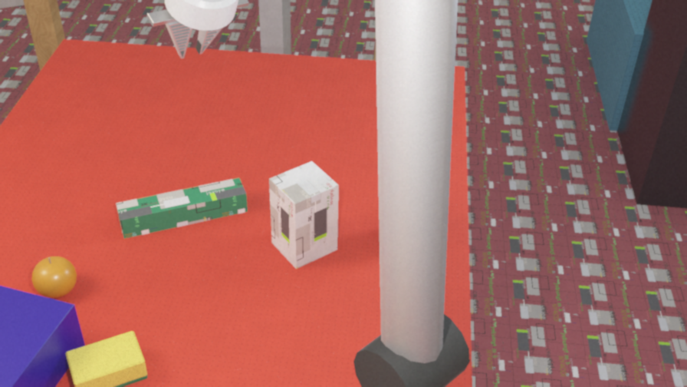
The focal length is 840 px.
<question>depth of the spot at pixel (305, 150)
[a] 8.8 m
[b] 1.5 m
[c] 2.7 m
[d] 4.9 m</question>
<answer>[b] 1.5 m</answer>
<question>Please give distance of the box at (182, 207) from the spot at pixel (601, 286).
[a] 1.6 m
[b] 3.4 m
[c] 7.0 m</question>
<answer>[a] 1.6 m</answer>
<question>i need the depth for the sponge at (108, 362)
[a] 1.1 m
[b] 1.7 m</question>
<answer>[a] 1.1 m</answer>
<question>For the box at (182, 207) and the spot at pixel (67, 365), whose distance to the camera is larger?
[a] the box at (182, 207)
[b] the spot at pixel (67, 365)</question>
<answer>[a] the box at (182, 207)</answer>
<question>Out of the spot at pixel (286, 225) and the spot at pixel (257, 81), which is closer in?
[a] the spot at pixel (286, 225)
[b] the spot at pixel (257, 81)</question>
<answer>[a] the spot at pixel (286, 225)</answer>
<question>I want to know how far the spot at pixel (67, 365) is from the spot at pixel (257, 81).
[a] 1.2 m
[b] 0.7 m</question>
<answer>[b] 0.7 m</answer>
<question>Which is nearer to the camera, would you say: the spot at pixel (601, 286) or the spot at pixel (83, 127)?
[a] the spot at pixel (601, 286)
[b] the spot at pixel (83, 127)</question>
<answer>[b] the spot at pixel (83, 127)</answer>
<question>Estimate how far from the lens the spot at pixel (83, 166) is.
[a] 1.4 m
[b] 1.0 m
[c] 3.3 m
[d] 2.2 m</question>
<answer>[a] 1.4 m</answer>
